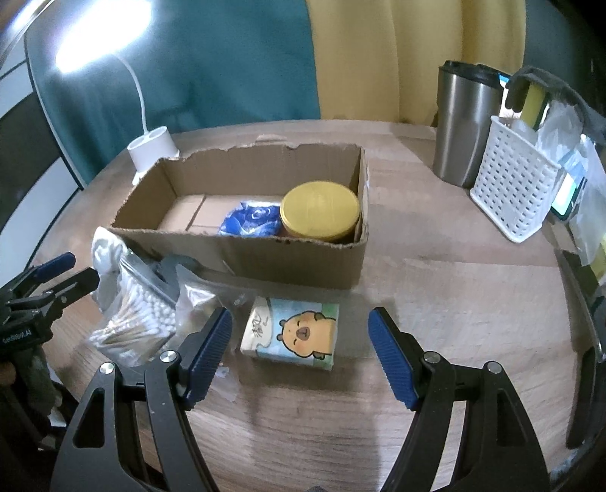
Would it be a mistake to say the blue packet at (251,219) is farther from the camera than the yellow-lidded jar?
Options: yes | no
no
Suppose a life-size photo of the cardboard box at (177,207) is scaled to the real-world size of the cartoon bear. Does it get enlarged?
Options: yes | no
no
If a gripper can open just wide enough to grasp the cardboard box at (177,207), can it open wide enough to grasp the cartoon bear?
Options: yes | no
yes
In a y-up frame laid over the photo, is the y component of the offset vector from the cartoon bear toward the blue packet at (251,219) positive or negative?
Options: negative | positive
positive
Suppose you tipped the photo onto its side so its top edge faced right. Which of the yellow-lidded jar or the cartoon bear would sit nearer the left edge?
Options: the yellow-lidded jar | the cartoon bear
the cartoon bear
